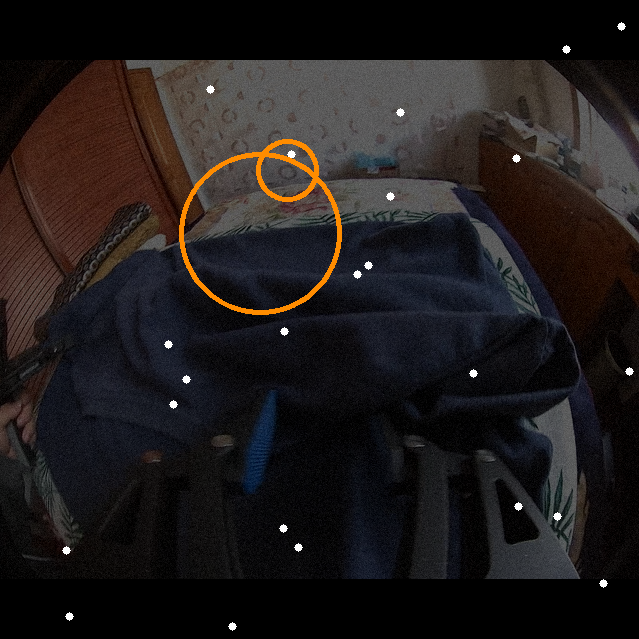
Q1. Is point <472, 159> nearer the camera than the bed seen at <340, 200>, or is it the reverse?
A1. That would be the bed seen at <340, 200>.

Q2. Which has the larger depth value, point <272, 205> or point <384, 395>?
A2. Point <272, 205> is more distant.

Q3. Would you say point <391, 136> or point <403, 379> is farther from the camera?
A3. Point <391, 136>, by depth.

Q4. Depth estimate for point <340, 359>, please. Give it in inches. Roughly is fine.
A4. Approximately 4in.

